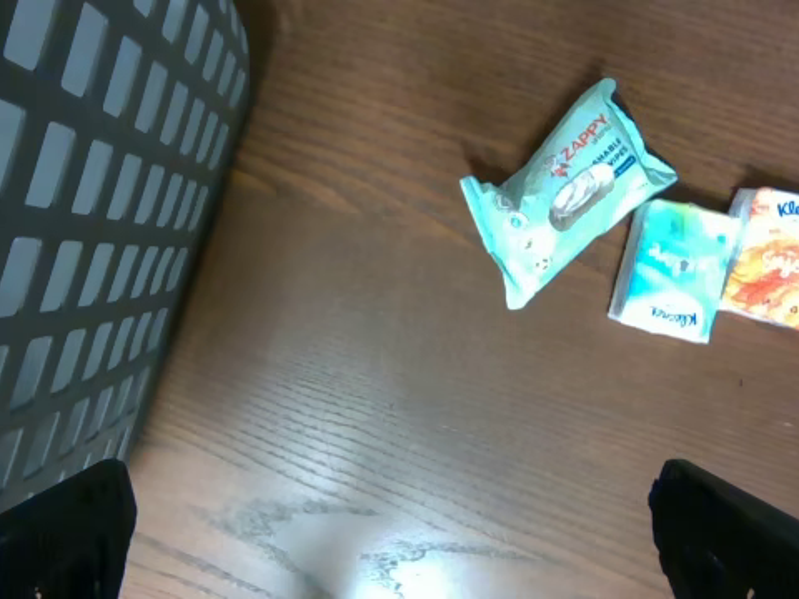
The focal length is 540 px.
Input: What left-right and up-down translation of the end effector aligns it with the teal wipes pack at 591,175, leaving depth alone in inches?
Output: Right: 4.4 inches and up: 0.2 inches.
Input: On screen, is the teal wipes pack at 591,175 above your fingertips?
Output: Yes.
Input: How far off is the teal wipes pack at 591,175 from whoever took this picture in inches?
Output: 11.6 inches.
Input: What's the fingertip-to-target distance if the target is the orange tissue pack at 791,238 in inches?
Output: 12.1 inches.
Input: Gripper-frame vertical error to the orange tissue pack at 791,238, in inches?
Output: Down: 1.1 inches.
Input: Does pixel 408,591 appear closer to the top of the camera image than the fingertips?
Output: No.
